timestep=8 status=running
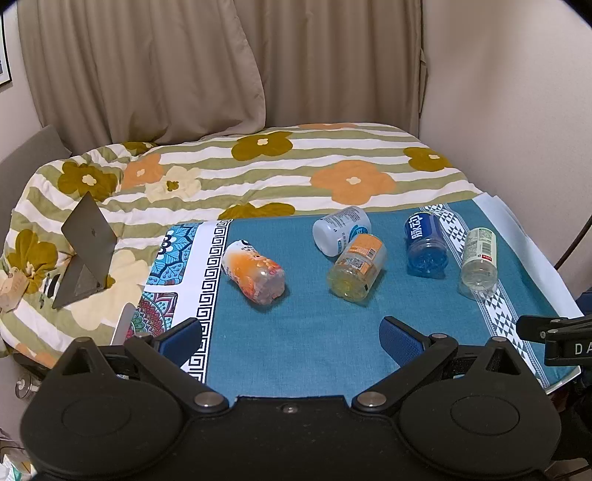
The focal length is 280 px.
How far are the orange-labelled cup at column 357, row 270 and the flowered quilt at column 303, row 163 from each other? I get 770mm.
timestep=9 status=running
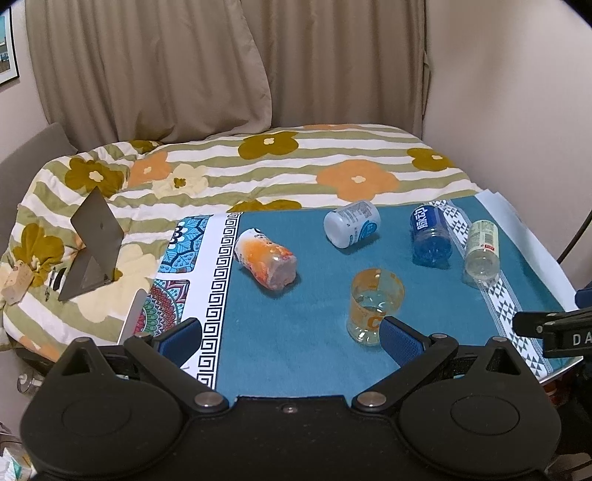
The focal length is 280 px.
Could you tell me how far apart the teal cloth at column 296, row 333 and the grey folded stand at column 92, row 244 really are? Close to 617mm.
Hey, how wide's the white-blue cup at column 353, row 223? Maybe 60mm.
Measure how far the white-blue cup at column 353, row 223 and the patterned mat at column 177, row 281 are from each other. roughly 291mm
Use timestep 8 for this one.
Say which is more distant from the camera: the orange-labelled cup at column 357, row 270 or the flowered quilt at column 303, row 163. The flowered quilt sits farther back.
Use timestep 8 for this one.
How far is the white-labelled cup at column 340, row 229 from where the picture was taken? Estimated at 397mm.
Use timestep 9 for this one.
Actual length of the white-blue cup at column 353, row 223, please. I'd put the white-blue cup at column 353, row 223 at 92mm.
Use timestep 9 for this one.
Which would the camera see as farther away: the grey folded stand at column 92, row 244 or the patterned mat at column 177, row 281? The grey folded stand is further away.
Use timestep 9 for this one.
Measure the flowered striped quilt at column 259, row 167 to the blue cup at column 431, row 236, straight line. About 803mm apart.
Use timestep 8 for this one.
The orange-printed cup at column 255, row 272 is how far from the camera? 349mm or so.
